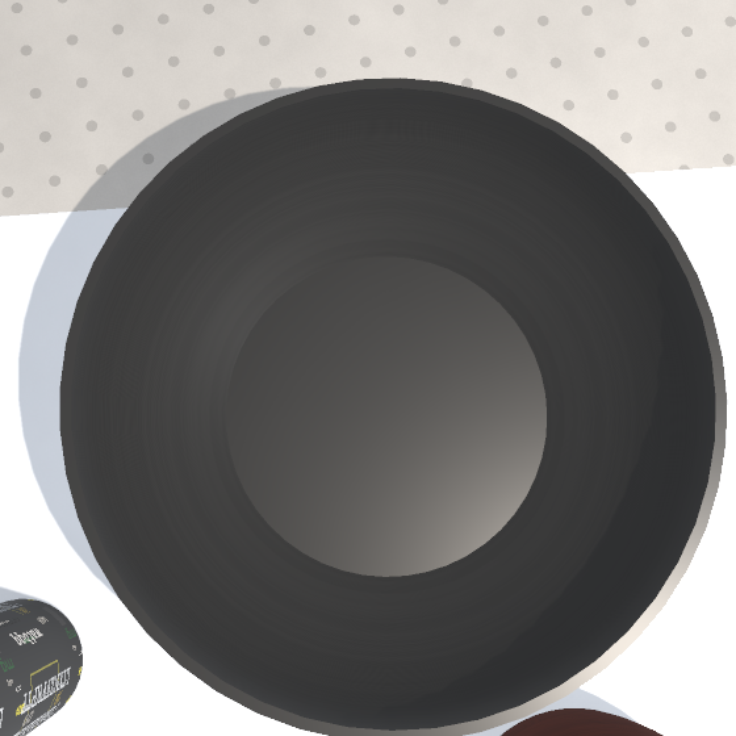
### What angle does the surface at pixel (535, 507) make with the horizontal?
40 degrees.

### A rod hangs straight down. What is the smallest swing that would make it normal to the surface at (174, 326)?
52 degrees.

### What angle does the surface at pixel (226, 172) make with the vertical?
19 degrees.

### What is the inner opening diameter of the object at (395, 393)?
23.6 cm.

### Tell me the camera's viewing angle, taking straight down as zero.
8 degrees.

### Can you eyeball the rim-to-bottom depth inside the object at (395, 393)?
7.6 cm.

